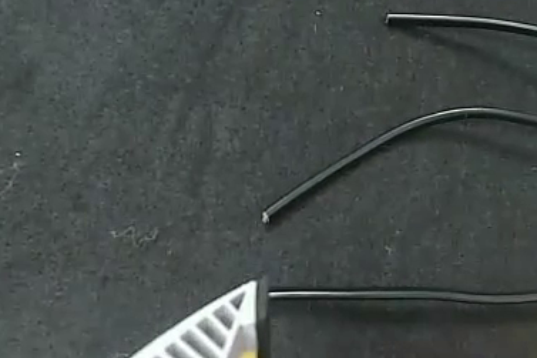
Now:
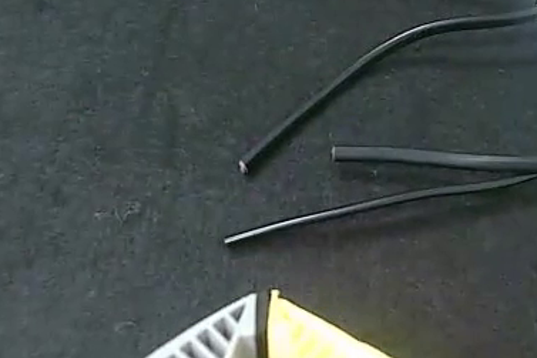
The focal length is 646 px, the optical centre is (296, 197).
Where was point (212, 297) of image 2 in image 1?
hidden
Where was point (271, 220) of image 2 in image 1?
[280, 282]
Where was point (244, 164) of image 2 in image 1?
[267, 215]
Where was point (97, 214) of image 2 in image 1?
[113, 232]
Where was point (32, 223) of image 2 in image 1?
[48, 224]
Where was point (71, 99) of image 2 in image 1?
[109, 90]
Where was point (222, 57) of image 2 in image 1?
[271, 80]
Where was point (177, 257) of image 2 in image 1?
[183, 294]
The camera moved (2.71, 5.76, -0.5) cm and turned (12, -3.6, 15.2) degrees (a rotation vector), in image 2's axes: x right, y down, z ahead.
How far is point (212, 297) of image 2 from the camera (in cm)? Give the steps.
In image 1: hidden, so can't triangulate
Estimated depth ~ 18.5 cm
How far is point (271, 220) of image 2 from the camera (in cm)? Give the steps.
In image 1: (280, 282)
Lens distortion: small
Corrected for the turn = (280, 282) rotated by (-12, 3.6, -15.2) degrees = (363, 420)
Parallax in y = 420 - 220 = 200 px
Pixels from centre = 420 - 197 = 223 px
Depth = (focal length * move down - pixels from centre * move ahead) / parallax = (646 * 5.76 - 223 * (-0.5)) / 200 = (3720.96 - (-111.5)) / 200 = 3832.46 / 200 = 19.2 cm
